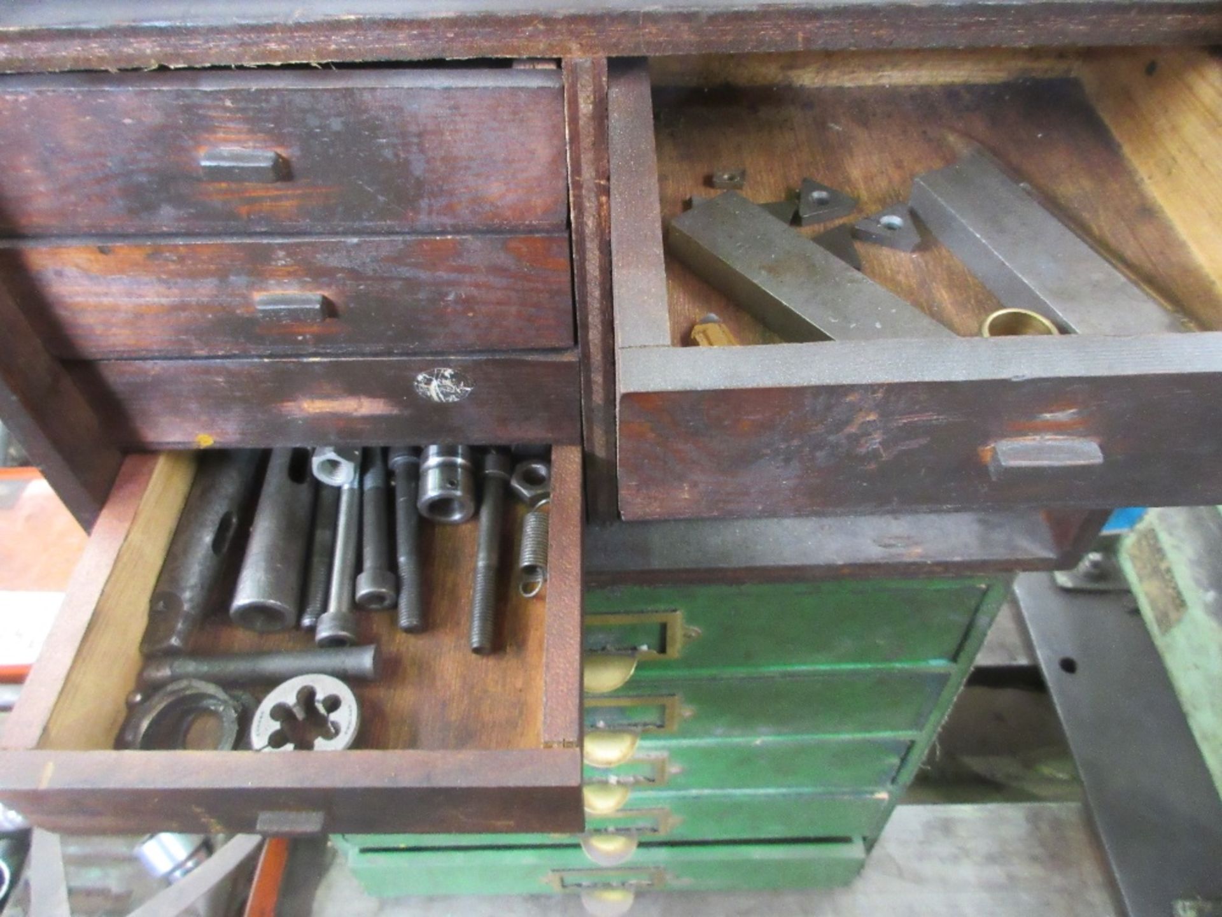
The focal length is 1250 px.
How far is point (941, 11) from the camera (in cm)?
41.8
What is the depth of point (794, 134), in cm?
56.3
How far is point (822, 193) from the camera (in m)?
0.525
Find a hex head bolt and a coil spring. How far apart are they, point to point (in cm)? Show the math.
Hex head bolt: pixel (488, 554), depth ≈ 53.0 cm
Coil spring: pixel (534, 550), depth ≈ 52.3 cm
Offset in the image plane ≈ 2.0 cm
Depth offset = 53.0 - 52.3 = 0.7 cm
Distance = √(offset in the image plane² + depth offset²) = √(2.0² + 0.7²) = 2.1 cm
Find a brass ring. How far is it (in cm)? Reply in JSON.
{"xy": [1016, 324], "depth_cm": 48.2}
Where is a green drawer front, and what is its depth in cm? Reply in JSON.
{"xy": [678, 819], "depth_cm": 79.4}
